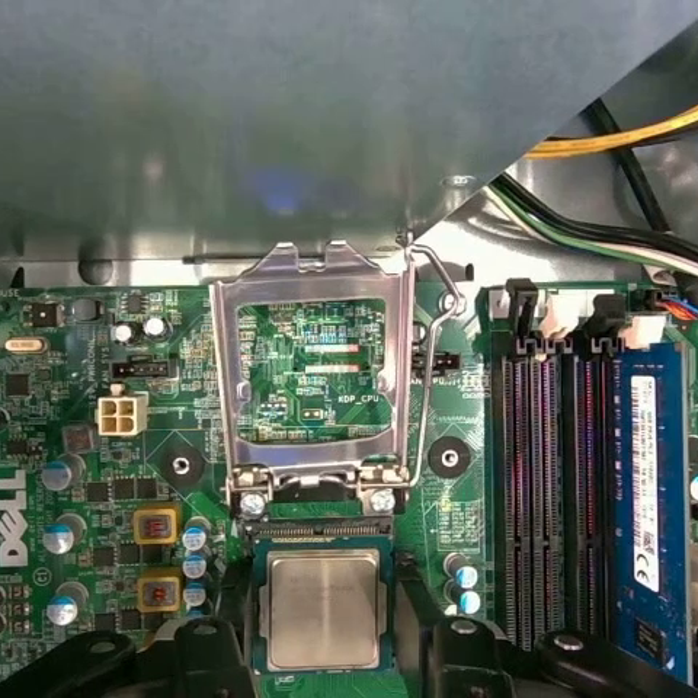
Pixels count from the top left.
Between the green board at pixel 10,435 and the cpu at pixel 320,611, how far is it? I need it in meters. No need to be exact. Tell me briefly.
About 0.10 m apart.
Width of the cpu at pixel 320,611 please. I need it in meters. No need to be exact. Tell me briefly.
0.03 m or so.
